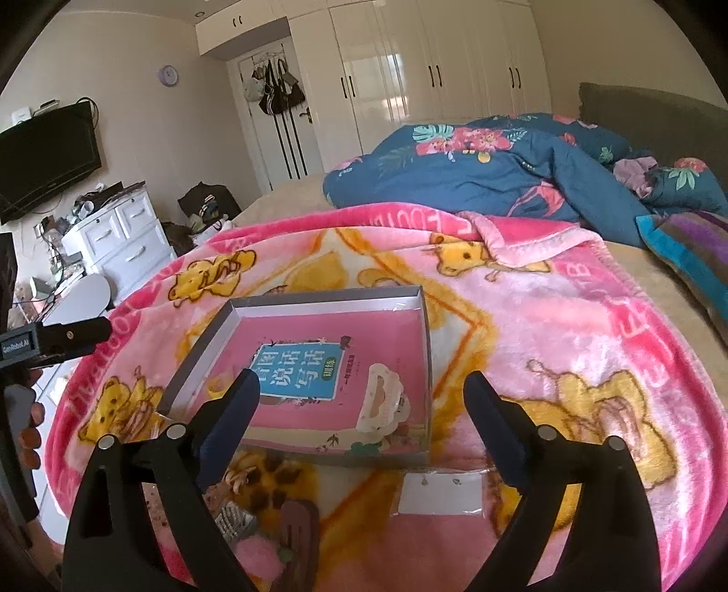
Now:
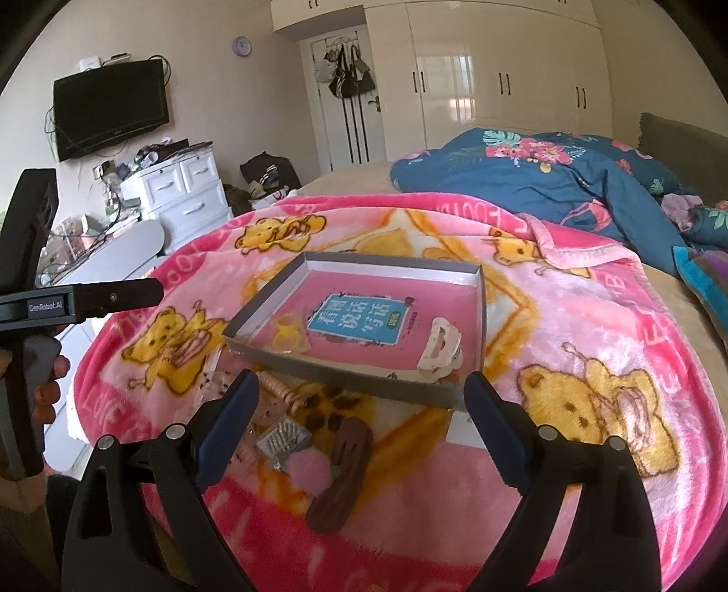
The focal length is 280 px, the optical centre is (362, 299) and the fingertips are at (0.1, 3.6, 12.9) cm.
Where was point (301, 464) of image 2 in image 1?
[248, 554]
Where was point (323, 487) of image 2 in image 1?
[276, 574]
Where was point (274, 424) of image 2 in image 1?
[218, 509]
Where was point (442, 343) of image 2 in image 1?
[382, 395]
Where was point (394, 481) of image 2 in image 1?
[351, 558]
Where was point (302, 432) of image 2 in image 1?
[247, 515]
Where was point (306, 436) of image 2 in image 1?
[252, 519]
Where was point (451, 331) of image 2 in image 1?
[390, 379]
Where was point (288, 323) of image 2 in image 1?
[220, 387]
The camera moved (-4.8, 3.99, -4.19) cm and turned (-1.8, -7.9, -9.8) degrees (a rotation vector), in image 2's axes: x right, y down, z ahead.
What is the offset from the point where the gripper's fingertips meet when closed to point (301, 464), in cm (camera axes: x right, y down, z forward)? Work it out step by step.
Match in image 1: (248, 554)
Lens distortion: too large to triangulate
Depth by eye ≈ 18.7 cm
Right of the camera ≈ -4.7 cm
Down from the camera ≈ 12.8 cm
From the fingertips = (right, down, depth) - fingertips = (-4.7, 12.8, 18.7) - (0.1, 3.6, 12.9) = (-4.8, 9.2, 5.8) cm
Between the fingers? no
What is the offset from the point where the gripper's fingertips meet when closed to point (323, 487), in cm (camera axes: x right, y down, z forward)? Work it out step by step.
Match in image 1: (276, 574)
Lens distortion: too large to triangulate
Depth by eye ≈ 17.7 cm
Right of the camera ≈ -2.9 cm
Down from the camera ≈ 14.3 cm
From the fingertips = (right, down, depth) - fingertips = (-2.9, 14.3, 17.7) - (0.1, 3.6, 12.9) = (-3.0, 10.7, 4.8) cm
Between the fingers? no
